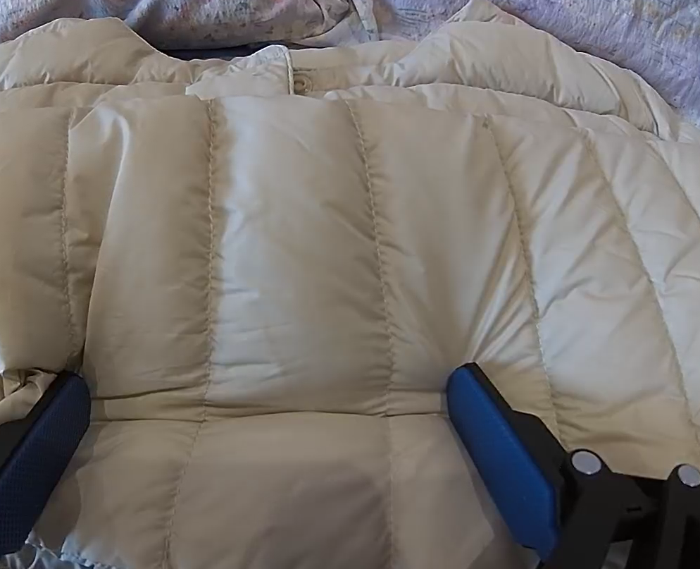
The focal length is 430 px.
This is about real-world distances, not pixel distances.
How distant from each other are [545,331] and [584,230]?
0.036 metres

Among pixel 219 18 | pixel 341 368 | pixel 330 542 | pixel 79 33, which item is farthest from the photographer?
pixel 219 18

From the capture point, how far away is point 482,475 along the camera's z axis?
9.1cm

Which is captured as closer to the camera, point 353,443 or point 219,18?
point 353,443

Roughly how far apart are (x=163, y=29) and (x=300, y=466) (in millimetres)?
219

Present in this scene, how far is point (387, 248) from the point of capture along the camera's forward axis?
10.8 cm

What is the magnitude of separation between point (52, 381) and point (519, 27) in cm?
23.2

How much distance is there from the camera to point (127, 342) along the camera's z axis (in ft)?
0.301

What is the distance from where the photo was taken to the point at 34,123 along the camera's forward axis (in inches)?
3.51

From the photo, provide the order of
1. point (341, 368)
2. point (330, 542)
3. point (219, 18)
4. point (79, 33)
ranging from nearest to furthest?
1. point (330, 542)
2. point (341, 368)
3. point (79, 33)
4. point (219, 18)

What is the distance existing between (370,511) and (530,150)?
11.6 centimetres

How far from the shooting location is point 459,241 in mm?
113

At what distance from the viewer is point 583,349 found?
11.1cm

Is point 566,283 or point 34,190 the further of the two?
point 566,283

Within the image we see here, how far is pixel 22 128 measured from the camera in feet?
0.285

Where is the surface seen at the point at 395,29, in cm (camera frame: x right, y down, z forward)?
(3.1, -14.0, 21.2)

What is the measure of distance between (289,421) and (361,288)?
36mm

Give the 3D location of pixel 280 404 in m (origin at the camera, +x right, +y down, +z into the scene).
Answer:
(-0.016, 0.028, 0.098)

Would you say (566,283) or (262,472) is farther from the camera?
(566,283)

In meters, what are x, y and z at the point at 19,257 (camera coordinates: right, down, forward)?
(-0.076, -0.005, 0.080)

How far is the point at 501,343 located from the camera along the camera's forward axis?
112mm

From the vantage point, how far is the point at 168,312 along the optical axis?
93mm

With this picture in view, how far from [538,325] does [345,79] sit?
0.374 ft
